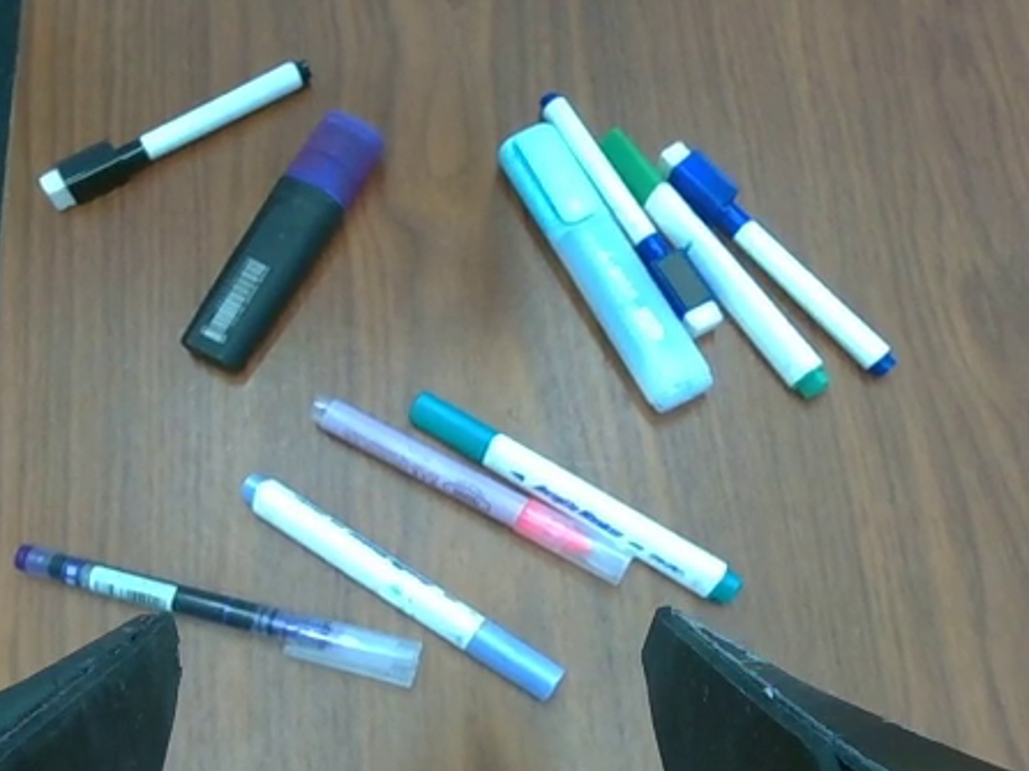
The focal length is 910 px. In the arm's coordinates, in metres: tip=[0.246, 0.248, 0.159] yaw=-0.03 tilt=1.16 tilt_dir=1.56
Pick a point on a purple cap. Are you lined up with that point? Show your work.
Purple cap: at (340, 153)
Going straight down, the gripper lands at: (432, 708)
Error right in the picture ~ -0.034 m
Error up in the picture ~ 0.197 m
Picture right, in the arm's axes = (cos(yaw), sin(yaw)) = (cos(-0.03), sin(-0.03)) = (1.000, -0.030)
Picture up, in the arm's axes = (-sin(yaw), cos(yaw)) = (0.030, 1.000)
Move = error right * picture right + error up * picture up = -0.034 * (1.000, -0.030) + 0.197 * (0.030, 1.000) = (-0.028, 0.198) m
New position = tip + move = (0.246, 0.248) + (-0.028, 0.198) = (0.218, 0.446) m
Length of the move = sqrt((-0.028)**2 + 0.198**2) = 0.200 m
Lined up (within 0.02 m)? 0.200 >= 0.02, so no
